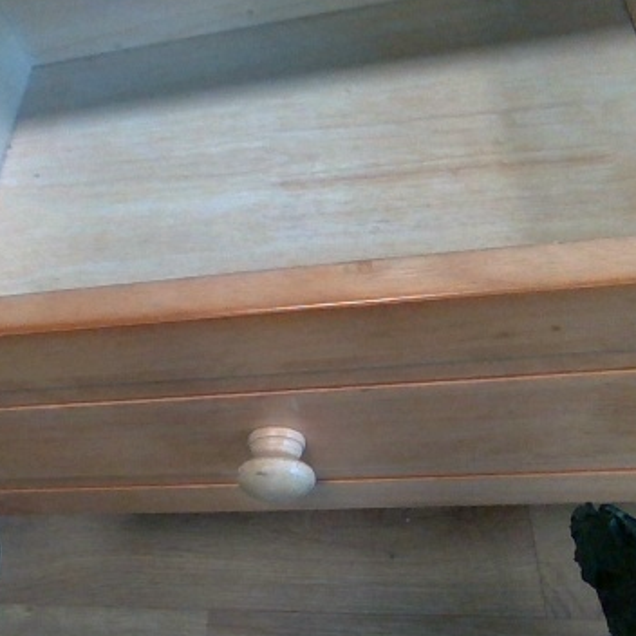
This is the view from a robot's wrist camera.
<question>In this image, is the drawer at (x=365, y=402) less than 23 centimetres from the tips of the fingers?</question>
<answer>yes</answer>
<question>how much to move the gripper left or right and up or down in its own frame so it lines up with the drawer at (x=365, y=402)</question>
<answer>right: 3.3 centimetres; down: 4.4 centimetres</answer>
